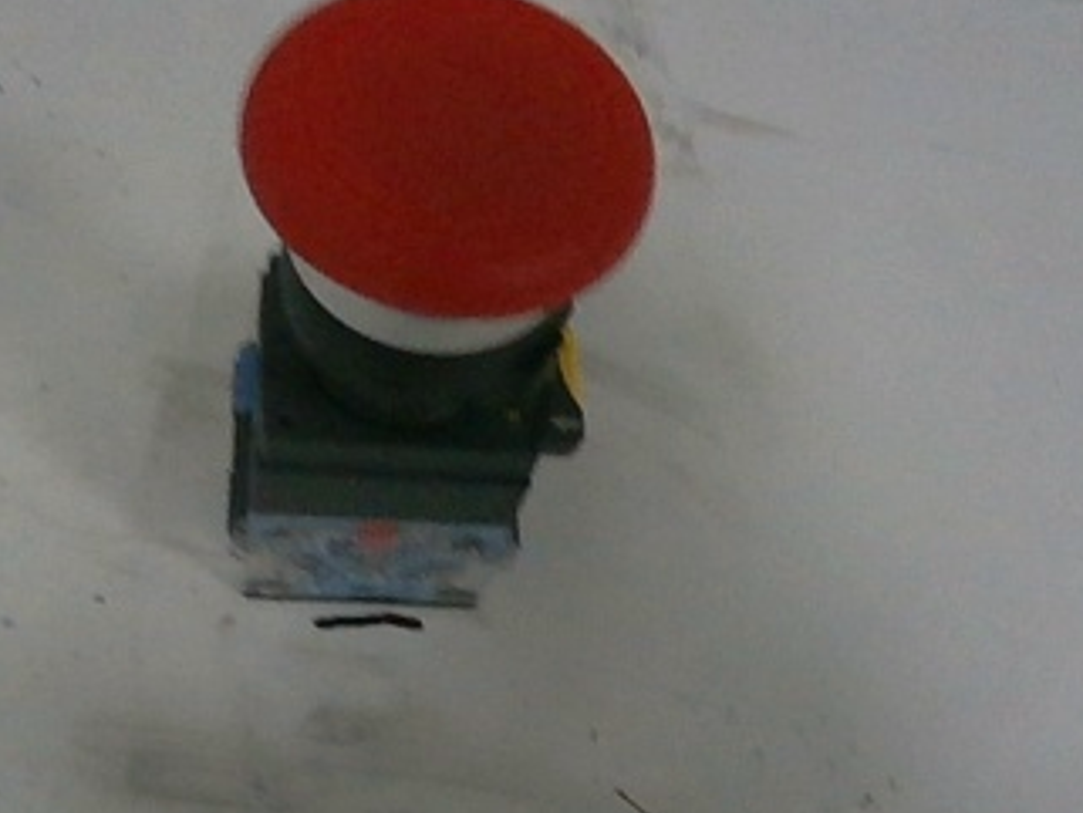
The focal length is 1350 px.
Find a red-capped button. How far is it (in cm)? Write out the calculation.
Location: (447, 146)
Opposite edges: (241, 148), (652, 148)
Apparent span = 652 − 241 = 411 px
Physical span ≈ 3.8 cm
Distance from the camera = focal length × physical span / apparent span = 1350 × 3.8 / 411 = 12.5 cm
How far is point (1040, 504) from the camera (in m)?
0.20
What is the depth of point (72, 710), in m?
0.17
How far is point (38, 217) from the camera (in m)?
0.21
